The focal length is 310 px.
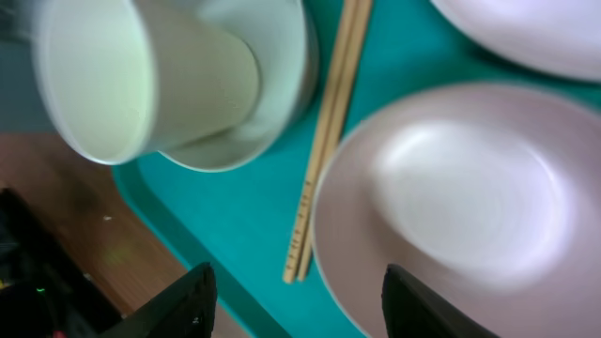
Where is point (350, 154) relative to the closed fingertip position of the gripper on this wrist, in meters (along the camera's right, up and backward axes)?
(0.023, 0.041, -0.038)

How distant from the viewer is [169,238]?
23.2 centimetres

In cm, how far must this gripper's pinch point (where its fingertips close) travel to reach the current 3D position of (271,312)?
14.4

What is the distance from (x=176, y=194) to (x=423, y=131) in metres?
0.186

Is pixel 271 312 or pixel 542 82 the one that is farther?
pixel 271 312

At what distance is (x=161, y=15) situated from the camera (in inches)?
4.40

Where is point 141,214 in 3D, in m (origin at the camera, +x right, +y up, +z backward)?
(-0.122, -0.036, -0.237)

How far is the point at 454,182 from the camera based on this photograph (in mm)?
142

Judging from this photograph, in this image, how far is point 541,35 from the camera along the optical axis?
115 mm

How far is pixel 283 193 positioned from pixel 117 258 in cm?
20.5

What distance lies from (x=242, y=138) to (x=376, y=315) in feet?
0.405

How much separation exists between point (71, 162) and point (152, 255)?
0.127 meters

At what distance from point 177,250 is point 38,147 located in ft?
0.706

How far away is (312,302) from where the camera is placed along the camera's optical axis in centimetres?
20.3

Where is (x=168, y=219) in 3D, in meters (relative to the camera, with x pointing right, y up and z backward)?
(-0.102, -0.040, -0.239)

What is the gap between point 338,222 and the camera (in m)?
0.145

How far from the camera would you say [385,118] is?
126 mm

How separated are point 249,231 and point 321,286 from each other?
0.061 metres

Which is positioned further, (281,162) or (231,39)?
(281,162)

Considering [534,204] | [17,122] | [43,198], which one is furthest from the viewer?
[43,198]

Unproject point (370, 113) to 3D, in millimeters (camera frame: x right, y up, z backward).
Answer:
(39, 29, -164)

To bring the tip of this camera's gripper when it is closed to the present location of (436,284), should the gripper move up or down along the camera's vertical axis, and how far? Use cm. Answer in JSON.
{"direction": "down", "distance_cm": 2.4}

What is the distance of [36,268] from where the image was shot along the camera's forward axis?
1.007 ft

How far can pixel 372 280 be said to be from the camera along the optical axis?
0.149m

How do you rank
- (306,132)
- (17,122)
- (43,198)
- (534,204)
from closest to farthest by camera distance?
(534,204)
(306,132)
(17,122)
(43,198)

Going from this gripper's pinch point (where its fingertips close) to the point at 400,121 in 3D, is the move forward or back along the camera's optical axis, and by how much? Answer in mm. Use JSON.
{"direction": "forward", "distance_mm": 36}
